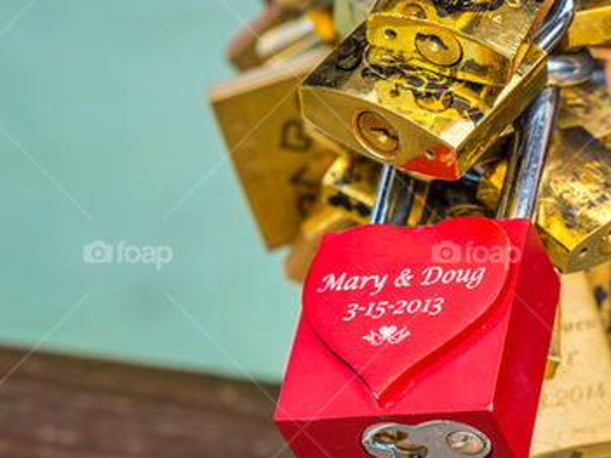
What is the distance between the camera and the cluster of padlocks, in m? Just the number. 0.222
What is the distance between the camera and the gold padlock at (411, 108), in m? Just the number. 0.223
What is the distance between the camera and the point at (441, 13), in m? Just the number. 0.233
What is the distance between the camera and the point at (380, 44), in m? Just the number. 0.233
What is the distance between the camera and the point at (484, 274), in m? Just the number. 0.219
